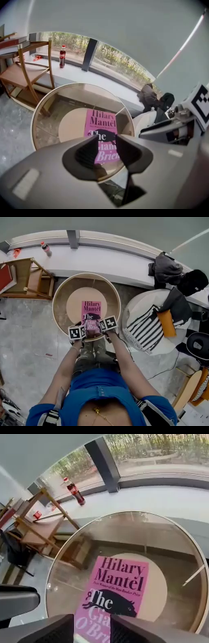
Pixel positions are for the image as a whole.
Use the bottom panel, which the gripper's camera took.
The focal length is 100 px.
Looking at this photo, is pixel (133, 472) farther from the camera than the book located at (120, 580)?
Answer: yes
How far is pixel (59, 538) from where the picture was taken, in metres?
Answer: 1.182m
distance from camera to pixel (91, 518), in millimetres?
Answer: 674mm
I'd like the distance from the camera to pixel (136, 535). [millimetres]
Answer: 406mm
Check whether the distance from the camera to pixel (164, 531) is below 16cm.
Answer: no
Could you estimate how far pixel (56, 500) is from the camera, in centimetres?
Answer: 110.7cm
